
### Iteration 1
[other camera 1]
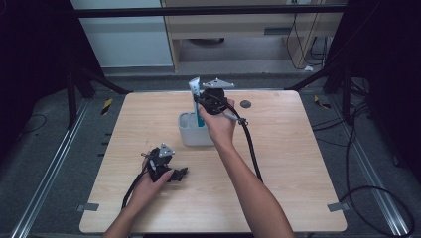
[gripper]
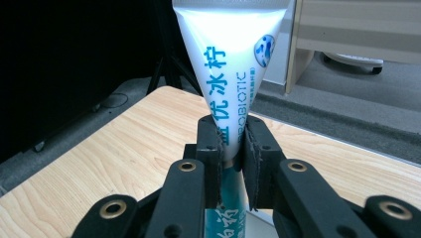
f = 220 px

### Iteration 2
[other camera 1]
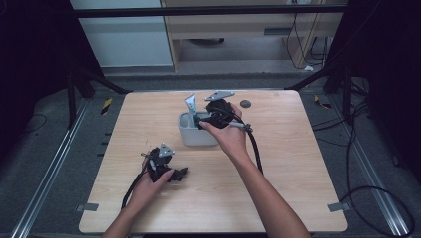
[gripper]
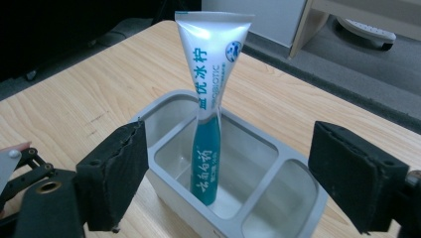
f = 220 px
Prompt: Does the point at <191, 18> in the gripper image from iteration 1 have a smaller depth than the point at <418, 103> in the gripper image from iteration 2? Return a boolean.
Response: true

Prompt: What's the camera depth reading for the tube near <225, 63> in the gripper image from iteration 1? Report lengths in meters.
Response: 0.08

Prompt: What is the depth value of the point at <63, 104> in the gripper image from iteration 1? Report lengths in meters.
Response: 1.32

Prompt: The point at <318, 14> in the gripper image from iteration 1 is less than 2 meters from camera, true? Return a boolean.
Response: true

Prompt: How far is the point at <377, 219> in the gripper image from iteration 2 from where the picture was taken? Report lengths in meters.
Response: 0.06

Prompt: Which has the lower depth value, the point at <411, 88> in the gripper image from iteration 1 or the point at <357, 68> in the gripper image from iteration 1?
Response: point at <411, 88> in the gripper image from iteration 1

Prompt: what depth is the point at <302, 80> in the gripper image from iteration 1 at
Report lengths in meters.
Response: 1.53

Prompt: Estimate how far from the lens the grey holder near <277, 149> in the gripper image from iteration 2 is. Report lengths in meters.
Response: 0.16

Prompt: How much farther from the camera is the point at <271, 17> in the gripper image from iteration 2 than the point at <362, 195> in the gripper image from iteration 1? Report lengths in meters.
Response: 1.02

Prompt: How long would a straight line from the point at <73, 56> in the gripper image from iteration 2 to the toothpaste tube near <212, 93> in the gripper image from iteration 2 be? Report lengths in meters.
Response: 1.62

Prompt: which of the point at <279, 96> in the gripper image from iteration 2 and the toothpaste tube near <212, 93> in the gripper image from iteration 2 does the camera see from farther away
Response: point at <279, 96> in the gripper image from iteration 2

